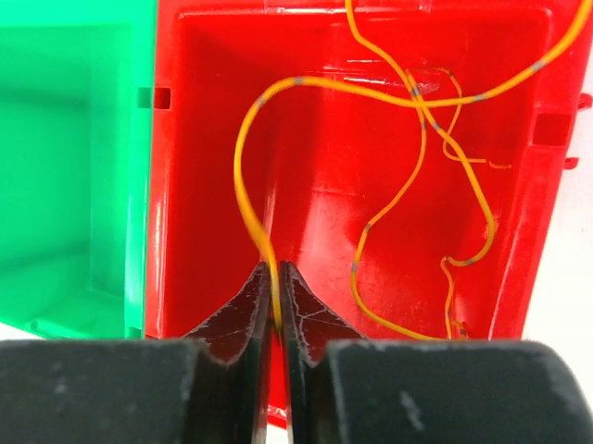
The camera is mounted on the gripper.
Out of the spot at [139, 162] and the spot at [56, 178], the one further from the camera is the spot at [56, 178].
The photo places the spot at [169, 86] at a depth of 12.9 cm.
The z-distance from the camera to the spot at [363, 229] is 19.1 cm.
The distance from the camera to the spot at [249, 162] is 18.2 cm.
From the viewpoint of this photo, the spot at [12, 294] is 20.9 cm away.
